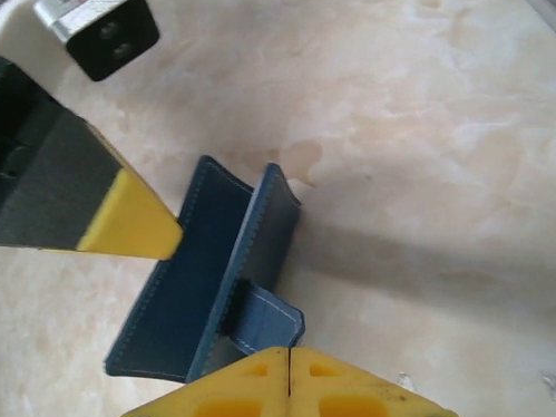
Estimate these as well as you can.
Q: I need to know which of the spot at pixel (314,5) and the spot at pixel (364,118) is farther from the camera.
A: The spot at pixel (314,5)
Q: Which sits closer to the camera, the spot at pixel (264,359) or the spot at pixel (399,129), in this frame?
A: The spot at pixel (264,359)
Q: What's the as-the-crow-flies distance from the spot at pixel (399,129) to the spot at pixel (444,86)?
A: 1.1 in
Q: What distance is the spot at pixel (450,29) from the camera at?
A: 8.3 in
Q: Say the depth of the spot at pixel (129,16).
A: 7.7 in
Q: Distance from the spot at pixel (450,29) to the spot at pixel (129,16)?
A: 5.9 in
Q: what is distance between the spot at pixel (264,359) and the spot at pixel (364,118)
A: 6.5 in
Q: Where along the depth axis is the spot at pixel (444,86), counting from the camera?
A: 7.9 in
